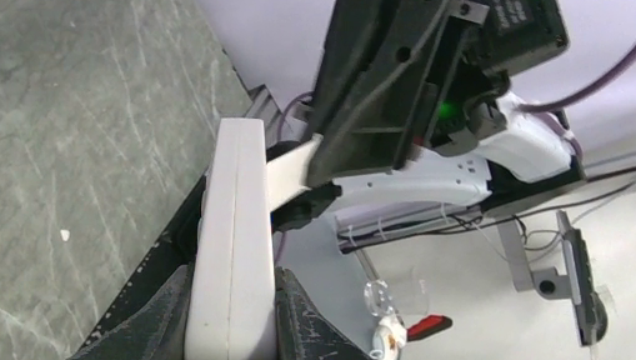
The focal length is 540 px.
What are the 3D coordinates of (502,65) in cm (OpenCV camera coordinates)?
(11.6, -7.2, 36.1)

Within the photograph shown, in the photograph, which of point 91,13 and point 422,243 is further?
point 422,243

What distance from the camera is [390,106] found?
0.292 m

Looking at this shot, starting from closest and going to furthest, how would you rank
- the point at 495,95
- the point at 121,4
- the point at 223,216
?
the point at 223,216 < the point at 495,95 < the point at 121,4

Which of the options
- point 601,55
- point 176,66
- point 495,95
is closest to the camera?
point 495,95

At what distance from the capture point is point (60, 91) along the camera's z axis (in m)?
0.474

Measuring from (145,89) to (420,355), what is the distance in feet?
3.243

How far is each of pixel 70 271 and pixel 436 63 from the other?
0.323m

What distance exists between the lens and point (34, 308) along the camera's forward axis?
1.254 ft

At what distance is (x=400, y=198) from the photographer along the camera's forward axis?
1.997 feet

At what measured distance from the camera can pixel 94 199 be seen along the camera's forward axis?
471 millimetres

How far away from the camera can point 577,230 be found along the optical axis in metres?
0.713

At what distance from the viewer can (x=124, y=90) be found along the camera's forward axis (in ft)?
1.817

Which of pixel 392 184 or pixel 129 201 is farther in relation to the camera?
pixel 392 184

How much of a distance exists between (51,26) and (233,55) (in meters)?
0.380

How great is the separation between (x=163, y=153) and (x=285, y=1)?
325mm

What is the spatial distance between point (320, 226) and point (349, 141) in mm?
635

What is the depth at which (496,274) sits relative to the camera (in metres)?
1.179

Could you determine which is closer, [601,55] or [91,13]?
[91,13]

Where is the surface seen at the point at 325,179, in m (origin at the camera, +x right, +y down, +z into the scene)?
(0.003, 0.000, 0.258)

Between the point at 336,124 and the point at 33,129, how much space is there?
0.305m

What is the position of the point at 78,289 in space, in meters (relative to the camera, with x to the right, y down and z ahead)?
(-0.199, 0.090, 0.423)

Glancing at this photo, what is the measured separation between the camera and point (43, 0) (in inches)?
19.25
